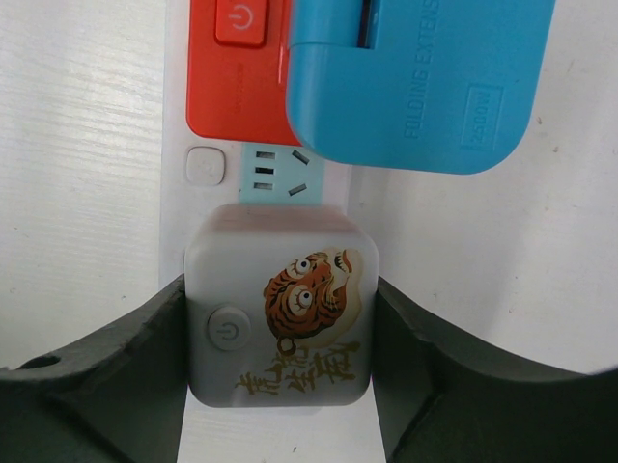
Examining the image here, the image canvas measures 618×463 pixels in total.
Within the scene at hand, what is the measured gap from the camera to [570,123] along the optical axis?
20.4 cm

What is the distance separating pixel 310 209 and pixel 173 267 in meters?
0.087

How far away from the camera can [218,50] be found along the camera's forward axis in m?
0.140

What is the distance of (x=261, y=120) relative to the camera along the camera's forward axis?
14.7 centimetres

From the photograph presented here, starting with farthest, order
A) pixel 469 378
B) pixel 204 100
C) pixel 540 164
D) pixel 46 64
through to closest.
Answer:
pixel 540 164 > pixel 46 64 > pixel 204 100 > pixel 469 378

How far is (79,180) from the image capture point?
189mm

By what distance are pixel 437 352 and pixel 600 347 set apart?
204 millimetres

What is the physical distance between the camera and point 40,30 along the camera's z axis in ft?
0.571

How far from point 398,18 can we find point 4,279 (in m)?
0.209

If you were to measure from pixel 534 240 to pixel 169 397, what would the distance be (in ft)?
0.619

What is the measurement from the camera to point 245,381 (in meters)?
0.119

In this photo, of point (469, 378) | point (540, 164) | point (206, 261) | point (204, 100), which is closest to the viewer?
point (469, 378)

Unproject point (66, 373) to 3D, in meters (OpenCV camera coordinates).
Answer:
(-0.039, 0.023, 0.064)

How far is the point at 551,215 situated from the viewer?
8.41 inches

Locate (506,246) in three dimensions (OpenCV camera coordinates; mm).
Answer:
(99, 8, 215)

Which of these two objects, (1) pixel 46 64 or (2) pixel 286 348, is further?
(1) pixel 46 64

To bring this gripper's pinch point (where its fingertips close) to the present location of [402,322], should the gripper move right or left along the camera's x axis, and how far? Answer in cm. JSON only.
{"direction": "right", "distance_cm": 3.2}

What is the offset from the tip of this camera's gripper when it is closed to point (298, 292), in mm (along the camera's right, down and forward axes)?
(7, -2, -32)

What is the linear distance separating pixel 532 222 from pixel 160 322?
0.188 metres

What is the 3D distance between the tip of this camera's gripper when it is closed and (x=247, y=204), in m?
0.035

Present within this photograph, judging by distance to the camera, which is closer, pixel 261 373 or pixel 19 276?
pixel 261 373

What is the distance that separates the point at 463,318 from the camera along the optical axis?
0.727 ft

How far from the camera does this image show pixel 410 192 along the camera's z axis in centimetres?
20.4

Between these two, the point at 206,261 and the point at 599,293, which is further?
the point at 599,293

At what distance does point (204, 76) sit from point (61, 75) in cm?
8.5

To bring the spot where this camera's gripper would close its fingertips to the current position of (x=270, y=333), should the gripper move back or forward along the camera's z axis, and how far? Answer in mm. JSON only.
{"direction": "back", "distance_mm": 31}

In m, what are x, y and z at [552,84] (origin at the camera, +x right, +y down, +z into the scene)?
(0.113, -0.068, 0.199)
